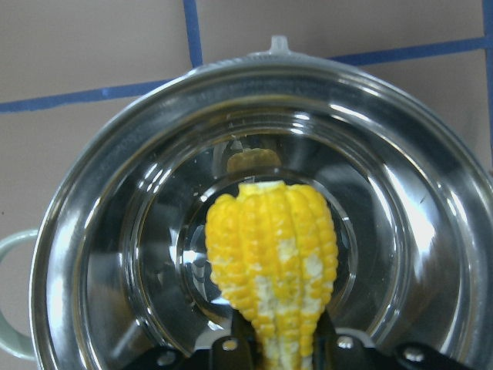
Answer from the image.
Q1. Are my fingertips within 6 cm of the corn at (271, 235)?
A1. Yes.

